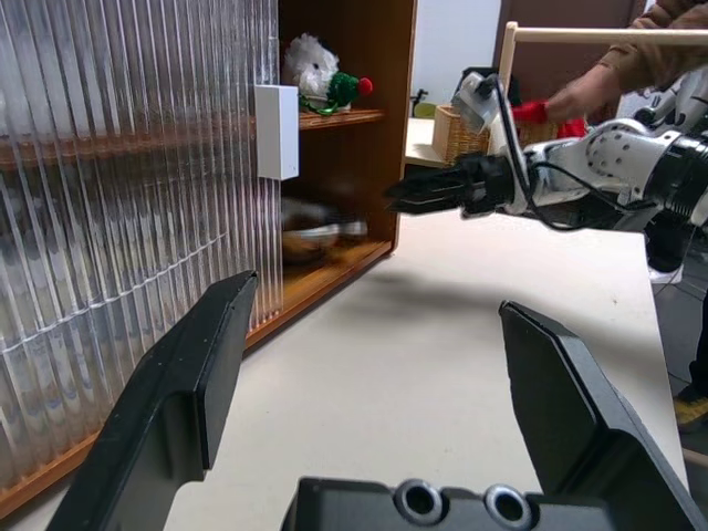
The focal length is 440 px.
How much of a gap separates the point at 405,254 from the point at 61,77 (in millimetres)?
387

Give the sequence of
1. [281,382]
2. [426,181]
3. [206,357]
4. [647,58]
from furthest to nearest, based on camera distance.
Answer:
[647,58]
[426,181]
[281,382]
[206,357]

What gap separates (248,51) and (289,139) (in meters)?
0.057

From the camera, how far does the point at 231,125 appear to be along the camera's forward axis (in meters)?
0.264

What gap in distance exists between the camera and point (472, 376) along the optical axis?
1.054 feet

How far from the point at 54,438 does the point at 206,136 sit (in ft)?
0.579

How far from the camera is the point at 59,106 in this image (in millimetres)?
182

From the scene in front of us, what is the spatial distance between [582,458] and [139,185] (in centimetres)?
22.2

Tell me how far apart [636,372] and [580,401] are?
325 mm

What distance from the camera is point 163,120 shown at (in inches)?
8.84

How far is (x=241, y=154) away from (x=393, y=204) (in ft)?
0.642

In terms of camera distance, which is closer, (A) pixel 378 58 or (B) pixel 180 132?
(B) pixel 180 132

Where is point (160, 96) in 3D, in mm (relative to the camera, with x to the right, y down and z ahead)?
(-97, -87, 220)

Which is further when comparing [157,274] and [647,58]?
[647,58]

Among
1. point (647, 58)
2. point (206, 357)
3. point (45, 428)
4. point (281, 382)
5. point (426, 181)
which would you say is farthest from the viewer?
point (647, 58)

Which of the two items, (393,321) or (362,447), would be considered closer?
(362,447)

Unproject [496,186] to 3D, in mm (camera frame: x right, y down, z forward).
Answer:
(132, -74, 401)

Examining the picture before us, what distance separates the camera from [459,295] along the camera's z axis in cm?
42.9

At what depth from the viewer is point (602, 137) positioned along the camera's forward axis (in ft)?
1.236

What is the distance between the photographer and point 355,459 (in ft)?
0.813

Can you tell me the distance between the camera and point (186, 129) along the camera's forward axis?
0.238 m

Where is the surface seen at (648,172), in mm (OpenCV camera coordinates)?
(243, -78, 354)

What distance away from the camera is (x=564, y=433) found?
7.9 centimetres
